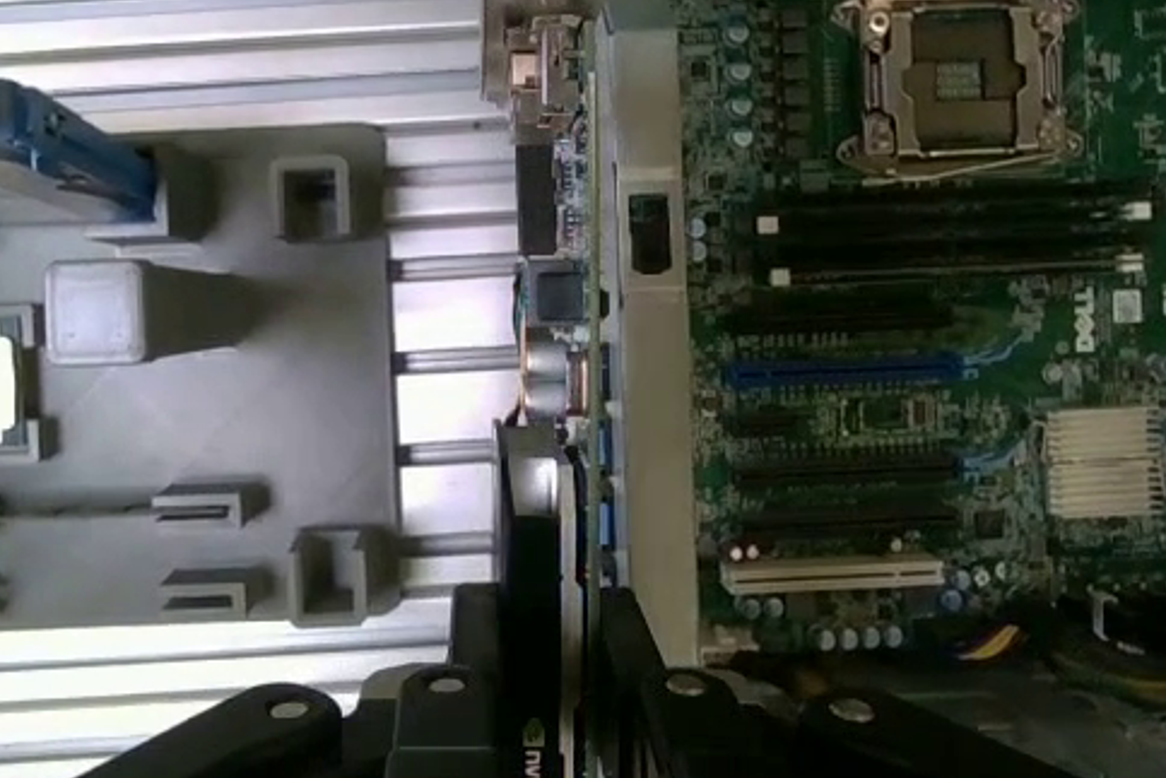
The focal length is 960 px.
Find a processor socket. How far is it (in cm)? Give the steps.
Location: (962, 61)
Edges: (863, 85), (1063, 79)
Size in pixels = sqrt((1063 - 863)^2 + (85 - 79)^2) = 200 px
Physical size ≈ 8.1 cm
Depth = focal length * physical size / size in pixels = 960 * 8.1 / 200 = 38.9 cm
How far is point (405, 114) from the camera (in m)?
0.403
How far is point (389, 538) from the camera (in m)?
0.404
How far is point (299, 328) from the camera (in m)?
0.400
